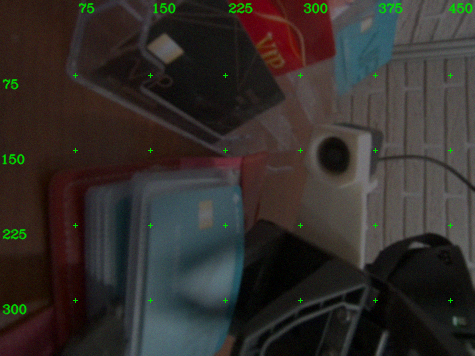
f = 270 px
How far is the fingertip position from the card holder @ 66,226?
7.0 centimeters
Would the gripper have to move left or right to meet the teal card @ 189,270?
Left
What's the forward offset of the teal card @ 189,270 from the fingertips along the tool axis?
1.5 centimeters
